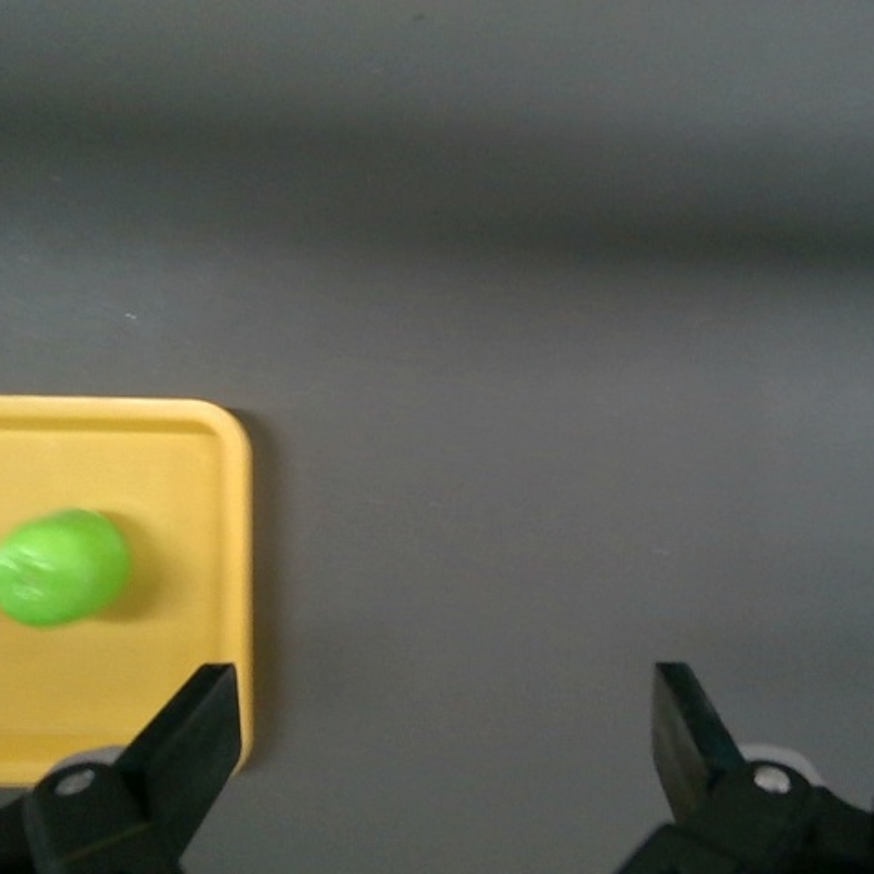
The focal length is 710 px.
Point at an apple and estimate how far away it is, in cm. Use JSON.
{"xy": [59, 567], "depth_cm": 43.1}
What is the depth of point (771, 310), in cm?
51.0
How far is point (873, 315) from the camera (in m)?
0.513
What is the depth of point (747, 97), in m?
0.503
